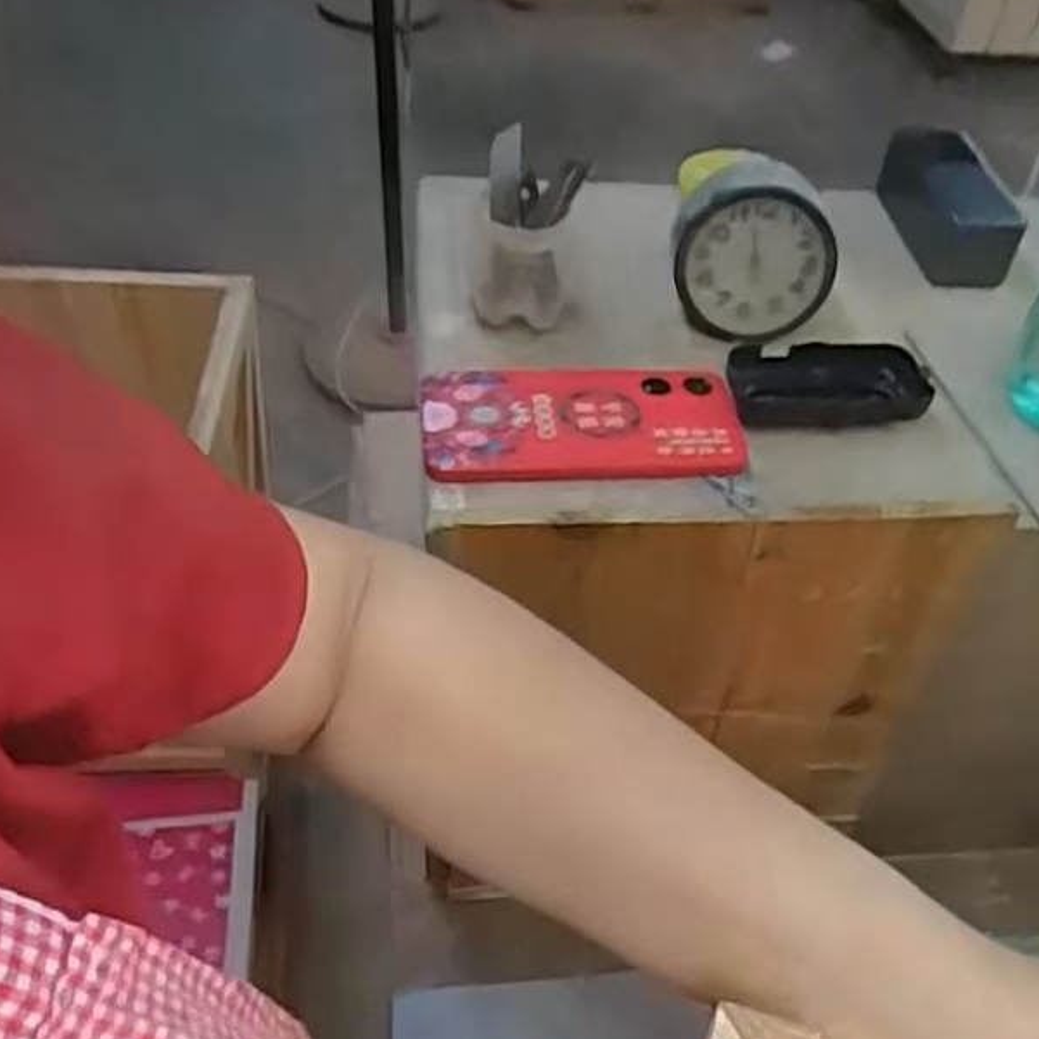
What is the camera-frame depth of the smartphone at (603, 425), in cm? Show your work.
Edges: (420, 429), (741, 423)
Actual span across the view ≈ 17.0 cm
Apparent span = sqrt((741 - 420)^2 + (429 - 423)^2) = 321 px
Focal length ≈ 1050 px
Depth = focal length * actual span / apparent span = 1050 * 17.0 / 321 = 55.6 cm
